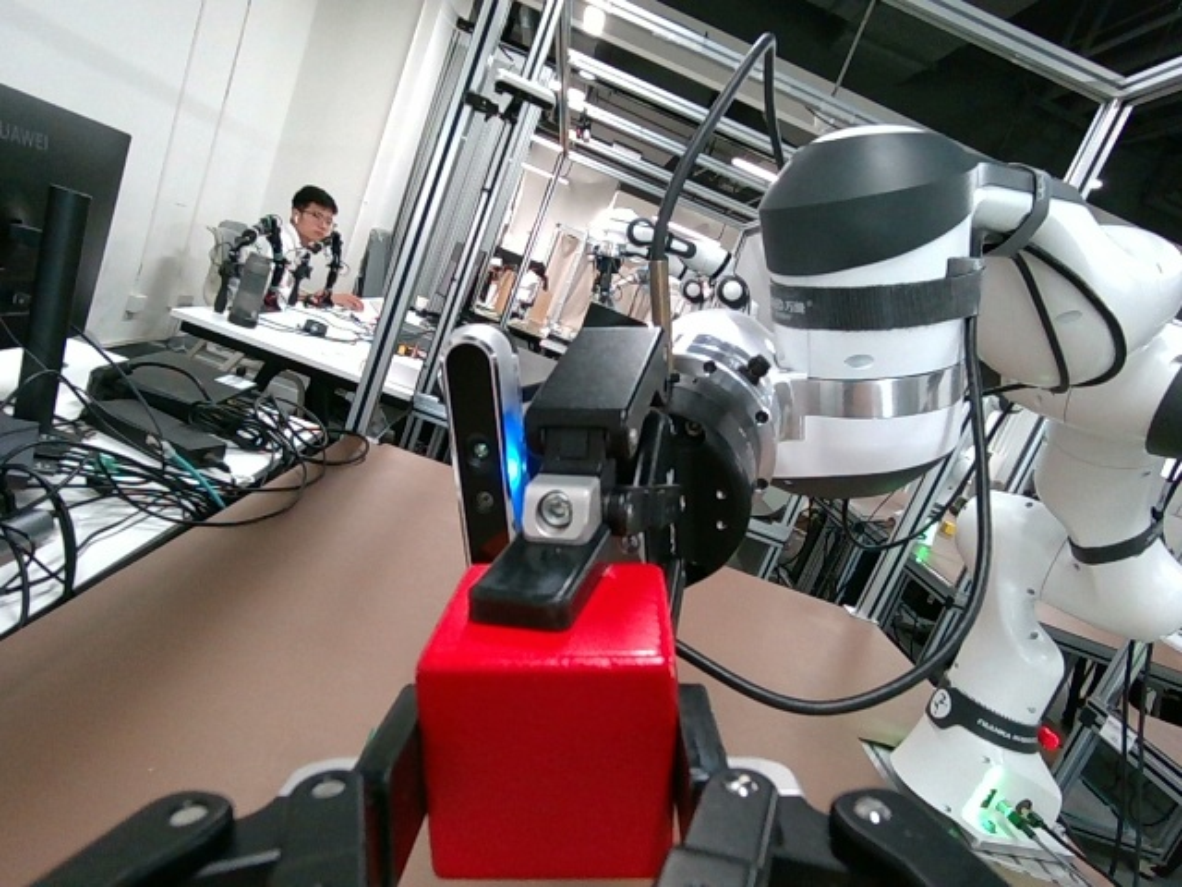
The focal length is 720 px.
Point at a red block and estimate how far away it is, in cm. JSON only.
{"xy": [547, 725], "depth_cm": 13.0}
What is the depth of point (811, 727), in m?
1.003
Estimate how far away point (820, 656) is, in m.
1.286
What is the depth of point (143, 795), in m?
0.512
